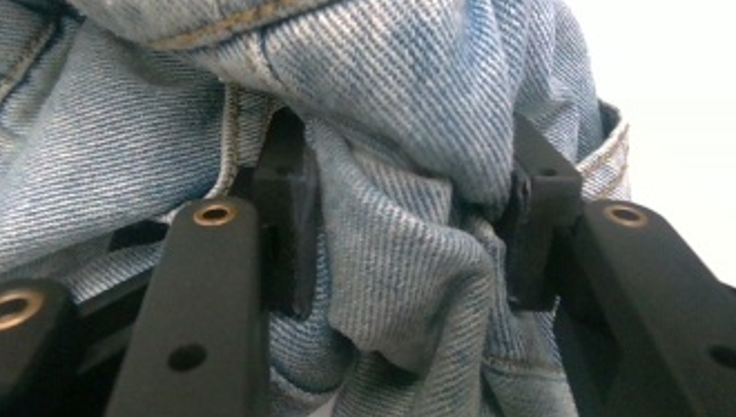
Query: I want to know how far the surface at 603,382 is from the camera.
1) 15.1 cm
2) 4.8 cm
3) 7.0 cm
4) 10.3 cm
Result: 3
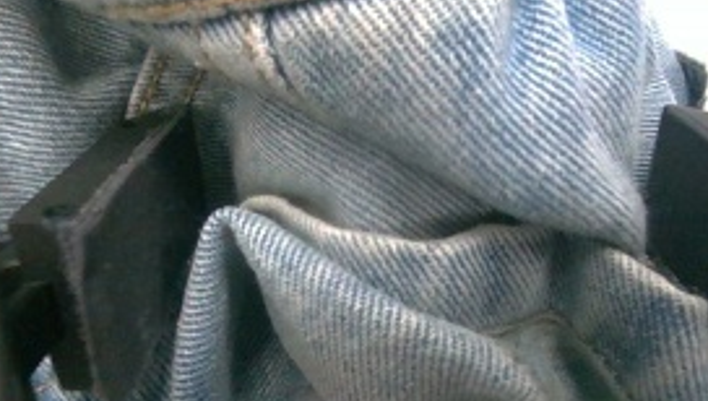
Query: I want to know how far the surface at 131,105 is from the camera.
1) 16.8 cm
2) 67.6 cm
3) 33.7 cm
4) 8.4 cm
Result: 4
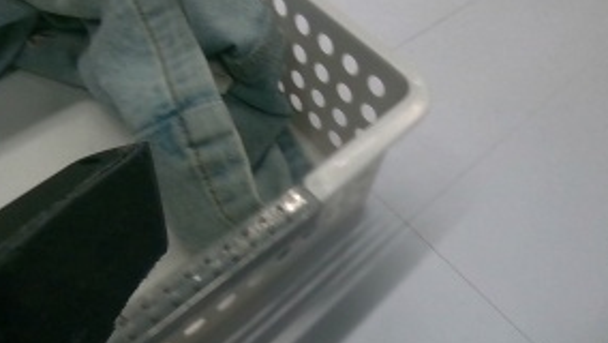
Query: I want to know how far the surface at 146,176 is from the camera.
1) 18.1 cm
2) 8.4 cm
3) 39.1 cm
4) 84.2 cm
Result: 2
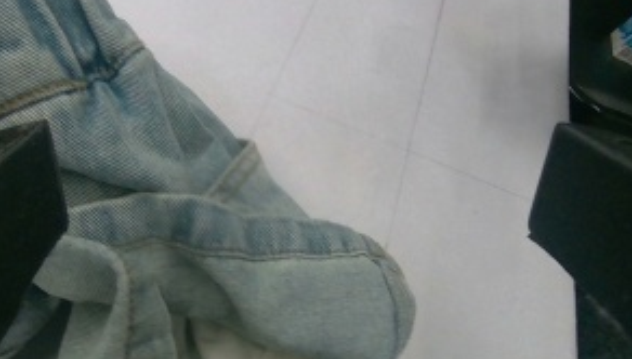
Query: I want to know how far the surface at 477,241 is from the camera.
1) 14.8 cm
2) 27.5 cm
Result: 2
